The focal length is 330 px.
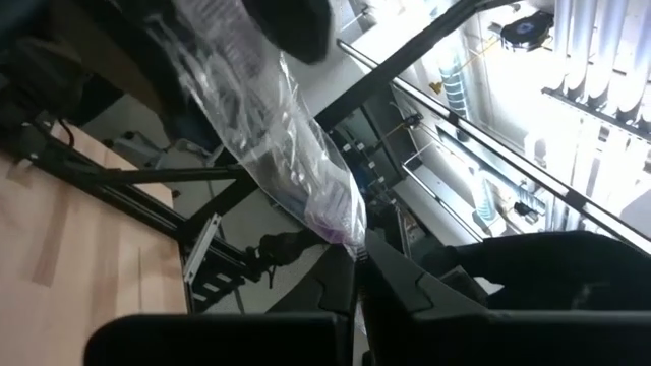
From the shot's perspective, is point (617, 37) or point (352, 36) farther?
point (352, 36)

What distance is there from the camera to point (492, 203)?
15.046 feet

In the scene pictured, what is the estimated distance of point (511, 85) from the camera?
304.4cm

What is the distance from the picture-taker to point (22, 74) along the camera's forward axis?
458 mm

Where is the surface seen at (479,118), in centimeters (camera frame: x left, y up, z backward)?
(-170.2, 76.2, -367.6)

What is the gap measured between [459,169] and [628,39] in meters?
3.37

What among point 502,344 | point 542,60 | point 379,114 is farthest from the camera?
point 379,114

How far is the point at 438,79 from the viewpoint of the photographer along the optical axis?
3.29 m

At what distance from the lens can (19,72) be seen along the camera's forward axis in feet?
1.50

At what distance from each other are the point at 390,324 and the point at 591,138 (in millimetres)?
2791

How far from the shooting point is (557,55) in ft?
6.39

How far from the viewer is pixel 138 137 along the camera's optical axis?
2.75 meters

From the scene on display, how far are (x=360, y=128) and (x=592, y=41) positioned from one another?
380.2 cm

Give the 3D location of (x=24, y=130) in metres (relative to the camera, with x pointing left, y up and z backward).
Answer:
(0.456, 0.084, -0.492)

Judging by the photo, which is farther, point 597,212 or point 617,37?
point 597,212

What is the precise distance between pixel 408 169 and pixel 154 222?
16.157 ft

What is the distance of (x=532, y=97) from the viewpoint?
2.87 meters
